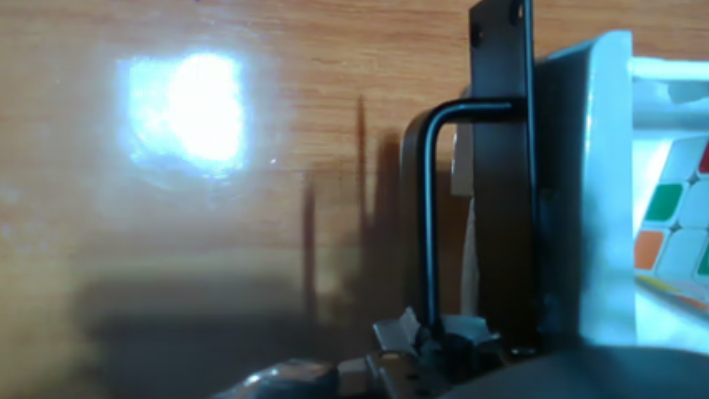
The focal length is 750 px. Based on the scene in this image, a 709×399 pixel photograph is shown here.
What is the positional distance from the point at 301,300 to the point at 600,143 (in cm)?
22.3

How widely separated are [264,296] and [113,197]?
0.086 meters

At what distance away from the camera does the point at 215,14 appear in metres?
0.354

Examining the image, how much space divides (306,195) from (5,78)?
149mm

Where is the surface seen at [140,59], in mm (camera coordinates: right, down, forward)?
(-101, -66, 346)

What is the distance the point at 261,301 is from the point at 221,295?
0.020m

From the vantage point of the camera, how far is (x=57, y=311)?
0.338m

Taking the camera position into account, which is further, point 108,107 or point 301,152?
point 301,152

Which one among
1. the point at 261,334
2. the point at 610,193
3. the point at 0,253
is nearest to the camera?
the point at 610,193

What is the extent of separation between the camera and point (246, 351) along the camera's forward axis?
361 millimetres

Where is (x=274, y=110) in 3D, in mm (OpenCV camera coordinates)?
(-39, -43, 362)

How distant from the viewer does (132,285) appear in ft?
1.136

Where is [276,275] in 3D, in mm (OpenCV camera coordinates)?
(-38, 37, 364)

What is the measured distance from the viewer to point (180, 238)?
352mm

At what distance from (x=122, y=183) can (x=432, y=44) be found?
169 mm

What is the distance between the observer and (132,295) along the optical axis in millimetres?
346

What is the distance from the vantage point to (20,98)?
33.2 cm

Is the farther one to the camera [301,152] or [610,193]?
[301,152]

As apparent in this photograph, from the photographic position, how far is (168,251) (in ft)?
1.150

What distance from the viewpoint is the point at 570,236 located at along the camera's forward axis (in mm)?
170

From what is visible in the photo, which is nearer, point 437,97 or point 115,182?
point 115,182

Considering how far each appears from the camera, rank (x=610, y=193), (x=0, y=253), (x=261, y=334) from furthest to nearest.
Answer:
1. (x=261, y=334)
2. (x=0, y=253)
3. (x=610, y=193)

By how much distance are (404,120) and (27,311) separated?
201 millimetres
